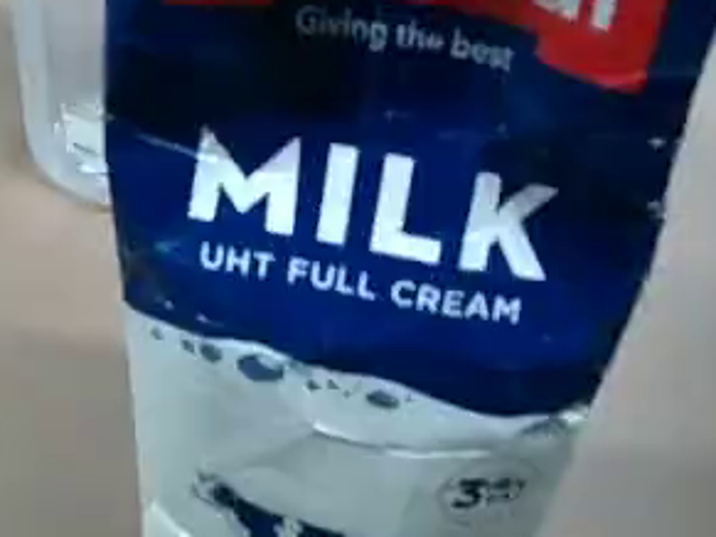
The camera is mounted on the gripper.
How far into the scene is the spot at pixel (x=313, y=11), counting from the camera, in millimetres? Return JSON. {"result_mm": 109}
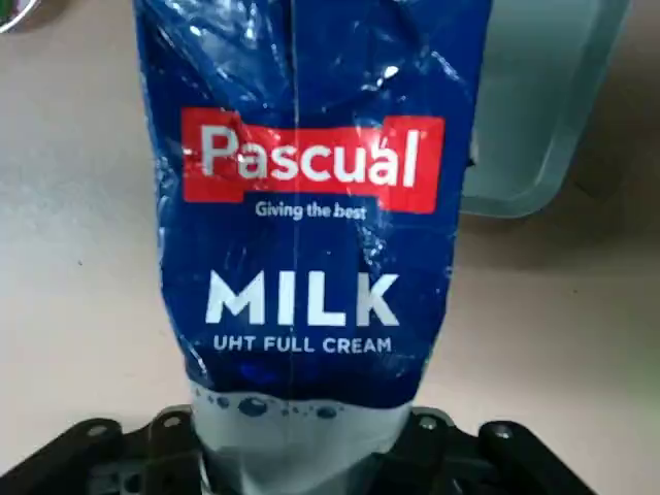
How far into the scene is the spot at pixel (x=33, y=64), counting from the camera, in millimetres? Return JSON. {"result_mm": 268}
